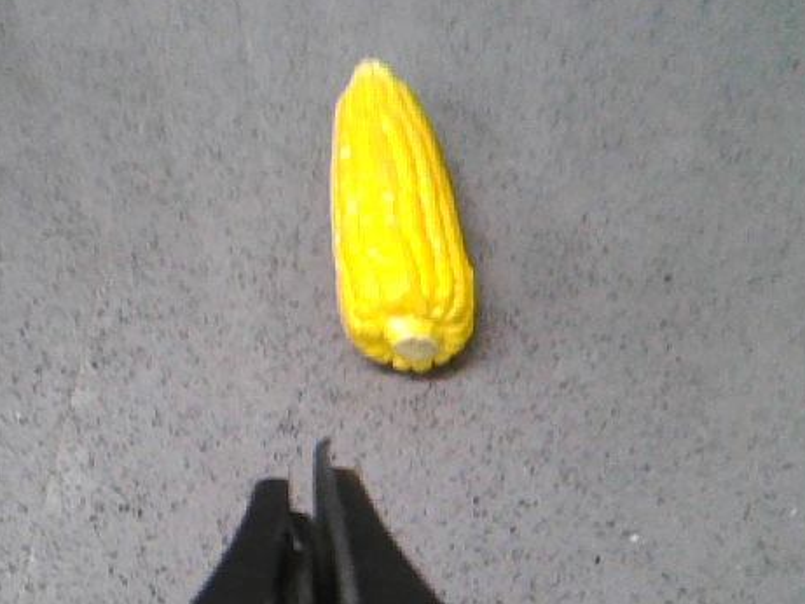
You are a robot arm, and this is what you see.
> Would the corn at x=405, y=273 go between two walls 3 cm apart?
nope
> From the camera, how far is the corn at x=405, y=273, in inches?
12.0
